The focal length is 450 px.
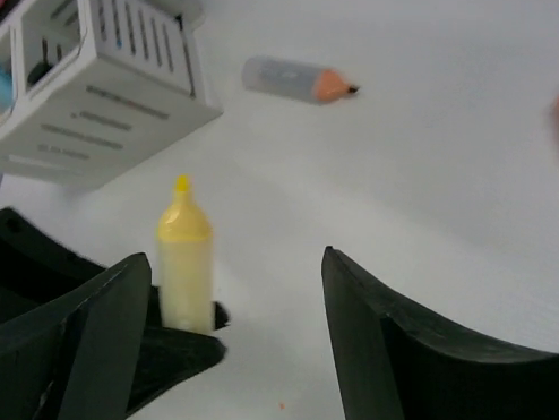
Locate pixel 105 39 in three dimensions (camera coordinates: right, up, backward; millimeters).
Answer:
(-118, 116, -293)

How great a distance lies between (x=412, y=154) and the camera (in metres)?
0.287

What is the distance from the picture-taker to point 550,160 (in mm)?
246

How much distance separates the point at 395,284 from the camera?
0.927 ft

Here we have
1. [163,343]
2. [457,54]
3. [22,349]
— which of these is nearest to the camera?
[22,349]

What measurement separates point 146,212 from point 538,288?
0.317 metres

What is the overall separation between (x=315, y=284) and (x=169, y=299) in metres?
0.138

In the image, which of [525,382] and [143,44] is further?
[143,44]

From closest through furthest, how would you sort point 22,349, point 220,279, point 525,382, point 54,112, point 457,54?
point 525,382, point 22,349, point 457,54, point 54,112, point 220,279

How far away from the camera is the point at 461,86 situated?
27.6cm

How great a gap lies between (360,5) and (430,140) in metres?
0.116

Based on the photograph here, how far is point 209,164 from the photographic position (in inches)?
14.99

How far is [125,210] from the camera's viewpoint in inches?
17.17

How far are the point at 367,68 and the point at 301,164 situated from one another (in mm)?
81

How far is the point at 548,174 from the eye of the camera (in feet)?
0.806

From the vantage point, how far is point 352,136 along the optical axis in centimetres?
31.1

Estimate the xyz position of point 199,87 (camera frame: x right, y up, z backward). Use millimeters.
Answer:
(-70, 107, -387)

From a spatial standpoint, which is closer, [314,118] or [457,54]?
[457,54]

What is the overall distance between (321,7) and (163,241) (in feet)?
0.799

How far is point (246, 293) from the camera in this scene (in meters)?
0.342

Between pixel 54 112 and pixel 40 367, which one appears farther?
pixel 54 112

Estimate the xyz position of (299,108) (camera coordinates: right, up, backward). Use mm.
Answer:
(15, 77, -338)

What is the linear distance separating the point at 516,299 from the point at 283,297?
0.483 ft
